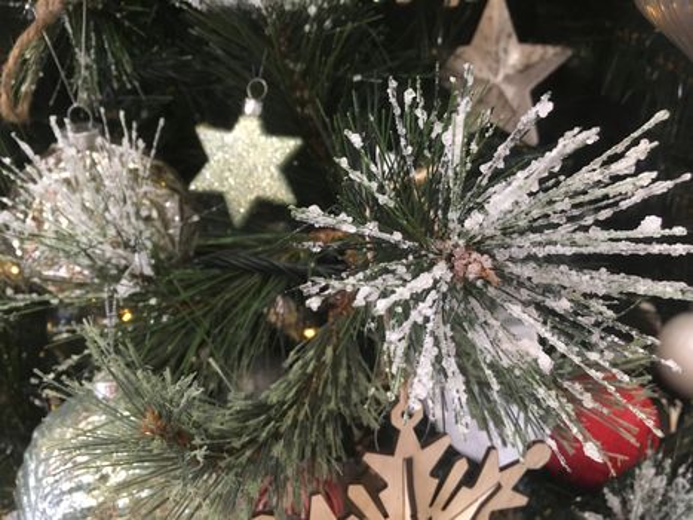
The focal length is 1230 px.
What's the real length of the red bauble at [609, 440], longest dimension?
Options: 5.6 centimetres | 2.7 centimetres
5.6 centimetres
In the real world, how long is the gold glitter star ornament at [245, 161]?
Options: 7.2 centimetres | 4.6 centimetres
7.2 centimetres
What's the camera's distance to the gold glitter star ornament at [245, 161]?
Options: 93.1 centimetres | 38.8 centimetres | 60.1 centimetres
60.1 centimetres
